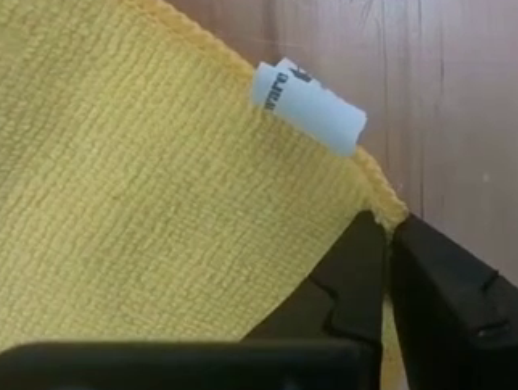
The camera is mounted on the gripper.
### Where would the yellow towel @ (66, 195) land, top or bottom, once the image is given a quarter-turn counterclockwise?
bottom

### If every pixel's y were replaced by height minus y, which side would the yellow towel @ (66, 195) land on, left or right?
left

